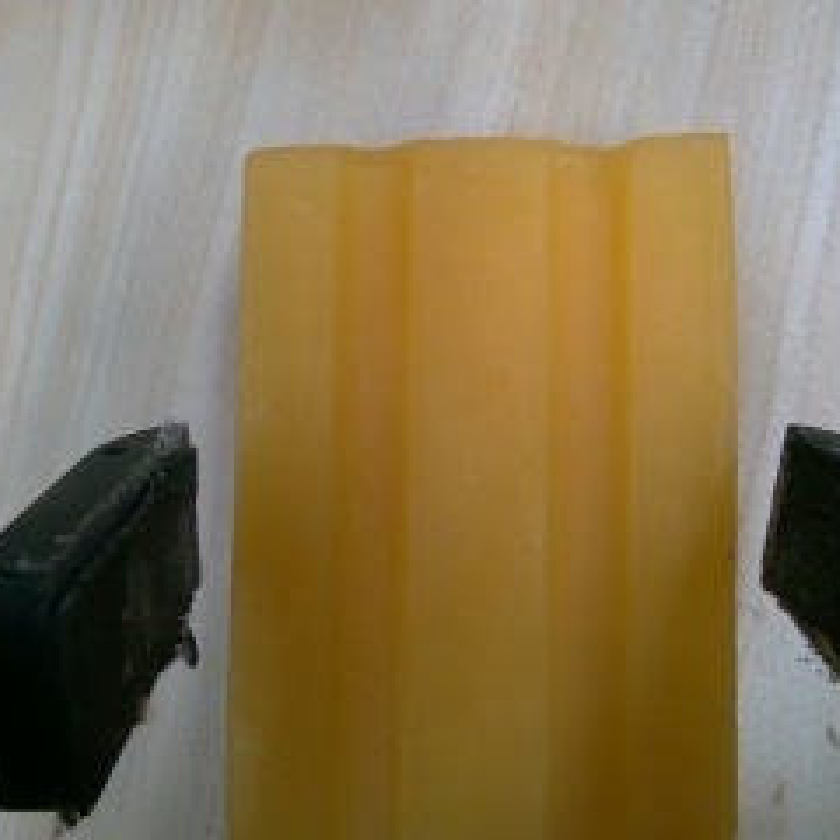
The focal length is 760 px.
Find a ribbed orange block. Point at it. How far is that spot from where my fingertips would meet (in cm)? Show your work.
Where the fingertips would meet: at (481, 470), depth ≈ 11.4 cm
Ribbed orange block: at (484, 593), depth ≈ 10.3 cm
Ahead = object depth − fingertip depth = 10.3 − 11.4 = -1.1 cm
Right of the fingertips ≈ 0.0 cm
Down from the fingertips ≈ 1.6 cm
Distance = √(ahead² + right² + down²) = √((-1.1)² + 0.0² + 1.6²) = 1.9 cm
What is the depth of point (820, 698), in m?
0.129
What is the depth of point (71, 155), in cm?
14.9
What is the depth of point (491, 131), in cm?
14.0
